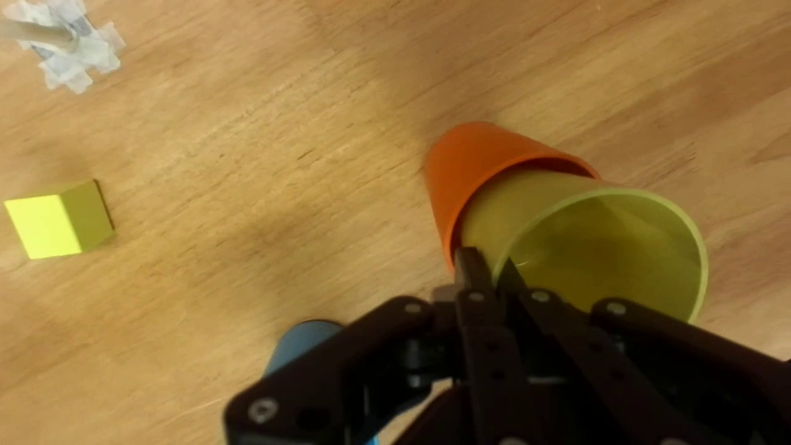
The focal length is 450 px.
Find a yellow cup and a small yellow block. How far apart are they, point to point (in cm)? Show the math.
Yellow cup: at (600, 241), depth ≈ 19.8 cm
Small yellow block: at (62, 220), depth ≈ 24.1 cm
Difference in the image plane ≈ 26.7 cm
Depth difference = 24.1 - 19.8 = 4.3 cm
Total distance = sqrt(difference in the image plane^2 + depth difference^2) = sqrt(26.7^2 + 4.3^2) = 27.0 cm
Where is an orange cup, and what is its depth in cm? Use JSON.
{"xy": [479, 149], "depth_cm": 21.2}
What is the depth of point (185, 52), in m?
0.242
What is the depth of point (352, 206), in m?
0.285
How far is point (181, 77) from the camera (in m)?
0.246
